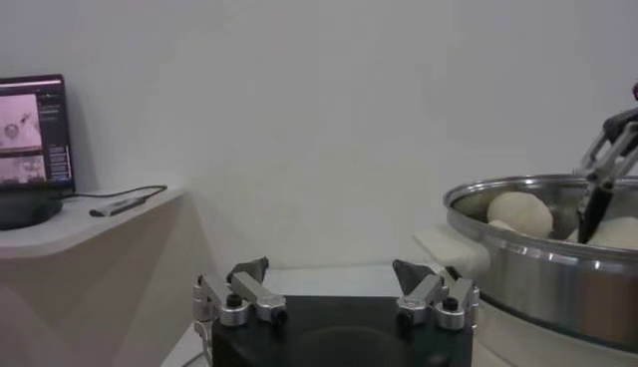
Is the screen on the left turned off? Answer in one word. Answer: No
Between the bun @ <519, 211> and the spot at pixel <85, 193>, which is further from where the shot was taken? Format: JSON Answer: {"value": "spot at pixel <85, 193>"}
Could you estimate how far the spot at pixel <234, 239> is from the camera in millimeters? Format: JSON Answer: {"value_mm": 735}
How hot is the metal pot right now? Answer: The photo can't show the pot's temperature, so I can't tell.
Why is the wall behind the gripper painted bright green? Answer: The wall isn't green; it's a plain whitish grey.
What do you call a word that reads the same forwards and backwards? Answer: A palindrome
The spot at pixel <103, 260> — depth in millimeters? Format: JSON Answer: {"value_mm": 768}
